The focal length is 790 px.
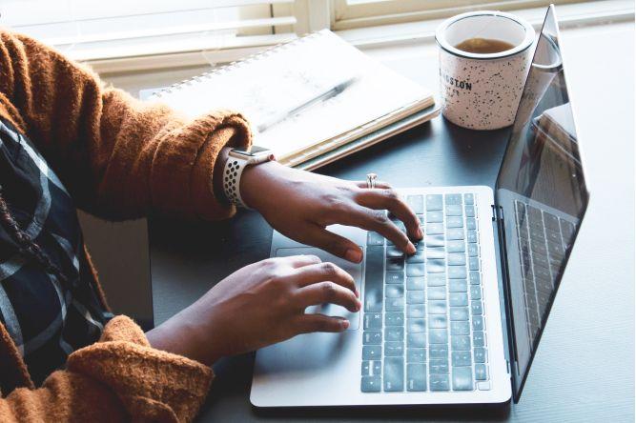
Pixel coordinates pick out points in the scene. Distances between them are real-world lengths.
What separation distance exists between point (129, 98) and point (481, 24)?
0.43 metres

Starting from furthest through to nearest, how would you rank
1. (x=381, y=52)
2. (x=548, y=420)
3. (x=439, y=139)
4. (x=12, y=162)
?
(x=381, y=52) > (x=439, y=139) > (x=12, y=162) > (x=548, y=420)

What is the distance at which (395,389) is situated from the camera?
670 millimetres

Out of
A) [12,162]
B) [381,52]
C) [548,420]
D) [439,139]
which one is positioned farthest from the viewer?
[381,52]

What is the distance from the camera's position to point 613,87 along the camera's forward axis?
1.02 metres

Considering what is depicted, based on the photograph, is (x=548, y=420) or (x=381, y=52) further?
(x=381, y=52)

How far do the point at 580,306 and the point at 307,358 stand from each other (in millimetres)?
267

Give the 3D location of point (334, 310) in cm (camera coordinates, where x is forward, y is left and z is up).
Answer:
(75, -2, -9)

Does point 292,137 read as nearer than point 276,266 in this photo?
No

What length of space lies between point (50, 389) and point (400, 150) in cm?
49

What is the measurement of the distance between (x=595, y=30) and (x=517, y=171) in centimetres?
53

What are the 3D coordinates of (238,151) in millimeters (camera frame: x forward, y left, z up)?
(884, 88, 66)

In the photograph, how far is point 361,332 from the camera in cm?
73

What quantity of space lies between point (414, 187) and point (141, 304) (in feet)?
2.24

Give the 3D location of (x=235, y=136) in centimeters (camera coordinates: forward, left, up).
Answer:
(90, 9, 9)

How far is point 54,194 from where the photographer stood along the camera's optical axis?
85cm

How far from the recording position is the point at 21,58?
2.85ft

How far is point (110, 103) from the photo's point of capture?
3.04ft

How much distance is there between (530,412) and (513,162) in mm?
261

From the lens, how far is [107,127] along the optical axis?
91cm

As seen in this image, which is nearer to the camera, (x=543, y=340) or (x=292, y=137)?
(x=543, y=340)

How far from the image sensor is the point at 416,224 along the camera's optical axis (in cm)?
81

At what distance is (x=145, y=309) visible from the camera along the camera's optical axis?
55.1 inches
